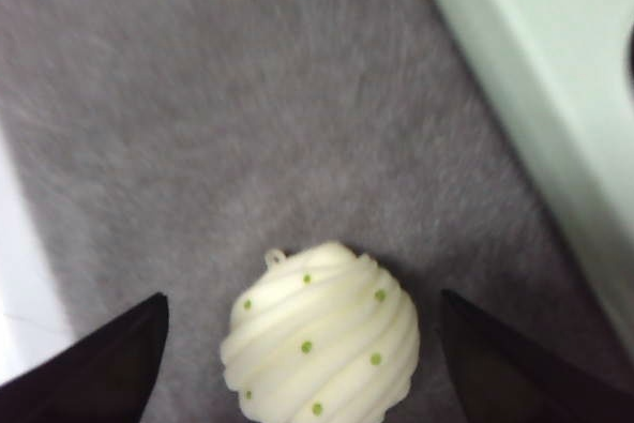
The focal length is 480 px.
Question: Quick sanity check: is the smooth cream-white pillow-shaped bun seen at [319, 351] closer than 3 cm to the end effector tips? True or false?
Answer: true

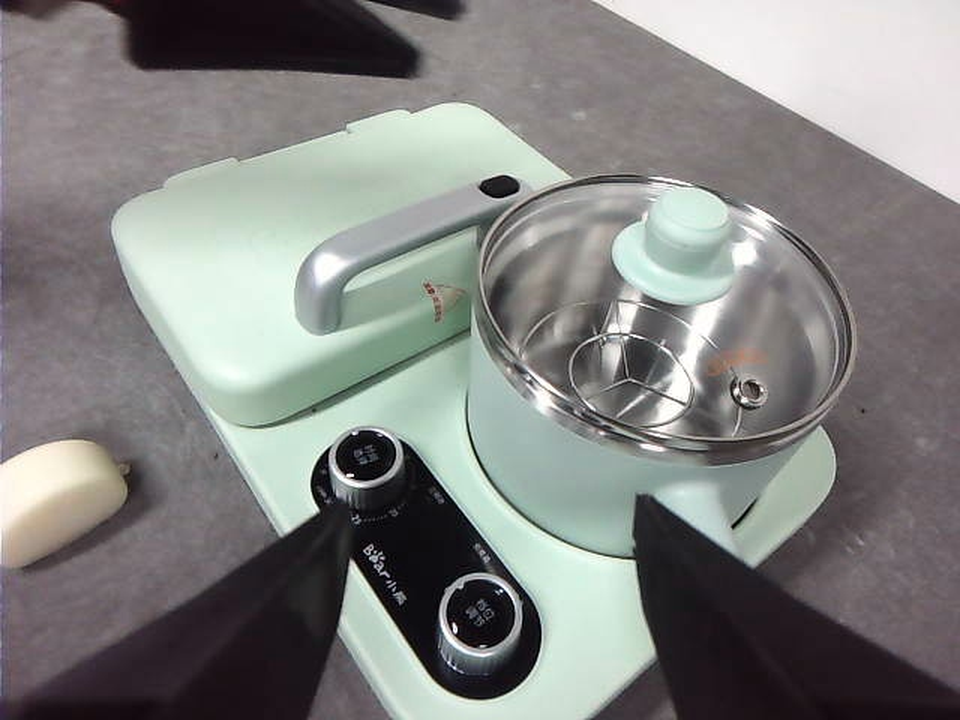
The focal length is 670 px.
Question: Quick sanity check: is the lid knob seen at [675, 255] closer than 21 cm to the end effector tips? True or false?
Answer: true

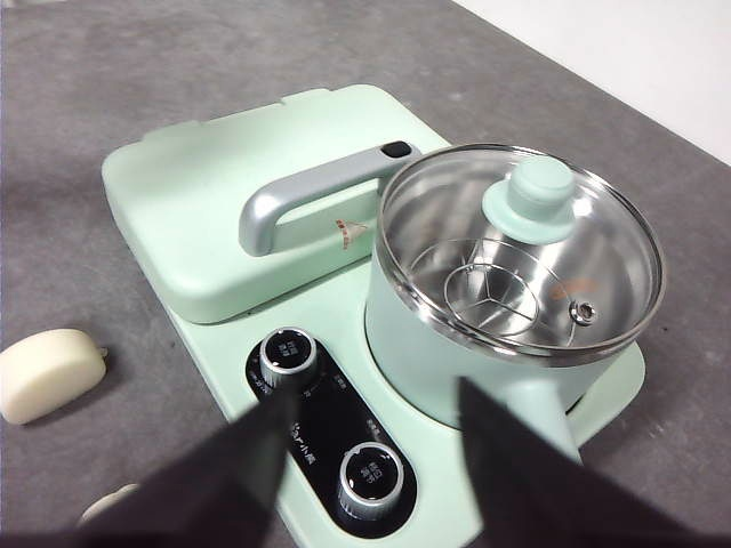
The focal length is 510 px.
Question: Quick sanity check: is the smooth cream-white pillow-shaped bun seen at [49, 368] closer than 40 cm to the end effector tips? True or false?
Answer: true

